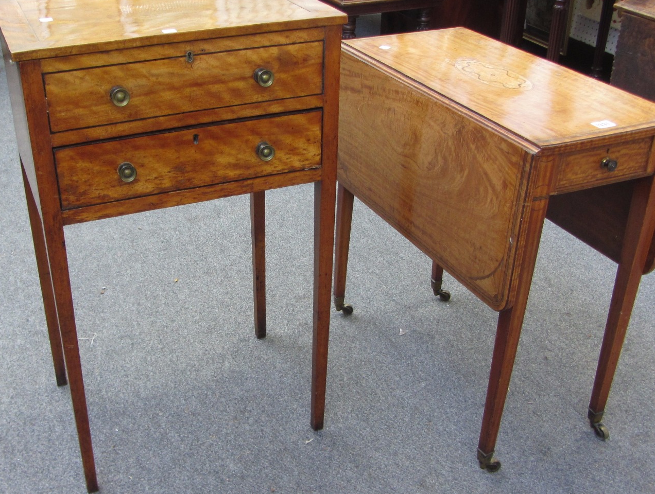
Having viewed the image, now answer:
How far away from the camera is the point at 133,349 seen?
1.93m

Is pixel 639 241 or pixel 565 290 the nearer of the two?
pixel 639 241

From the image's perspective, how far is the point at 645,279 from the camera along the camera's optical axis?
2271mm

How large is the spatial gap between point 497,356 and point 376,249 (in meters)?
0.94

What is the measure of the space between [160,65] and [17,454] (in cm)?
93

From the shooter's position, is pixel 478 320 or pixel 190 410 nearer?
pixel 190 410

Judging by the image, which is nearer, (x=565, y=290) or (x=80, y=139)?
(x=80, y=139)

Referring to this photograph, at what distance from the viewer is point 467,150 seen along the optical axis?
1456 millimetres

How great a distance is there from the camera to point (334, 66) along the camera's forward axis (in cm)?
135

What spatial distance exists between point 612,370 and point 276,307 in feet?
2.98

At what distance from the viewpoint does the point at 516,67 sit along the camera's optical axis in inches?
65.9

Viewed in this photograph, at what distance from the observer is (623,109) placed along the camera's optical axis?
1.46 m

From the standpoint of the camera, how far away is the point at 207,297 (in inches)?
84.3

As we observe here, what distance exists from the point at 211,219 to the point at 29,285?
632 mm

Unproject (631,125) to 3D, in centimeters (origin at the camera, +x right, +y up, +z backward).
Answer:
(56, 22, -137)

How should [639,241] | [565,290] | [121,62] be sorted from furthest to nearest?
[565,290], [639,241], [121,62]

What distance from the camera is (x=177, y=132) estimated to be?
1.28m

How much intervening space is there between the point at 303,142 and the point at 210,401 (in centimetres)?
73

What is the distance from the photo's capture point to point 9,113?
127 inches

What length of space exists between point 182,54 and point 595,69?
2593 mm

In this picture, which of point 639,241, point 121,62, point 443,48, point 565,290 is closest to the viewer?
point 121,62

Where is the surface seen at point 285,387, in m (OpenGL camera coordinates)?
(-0.10, -0.34, -1.84)

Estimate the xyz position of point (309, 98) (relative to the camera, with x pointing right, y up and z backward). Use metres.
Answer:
(-0.03, 0.27, -1.35)
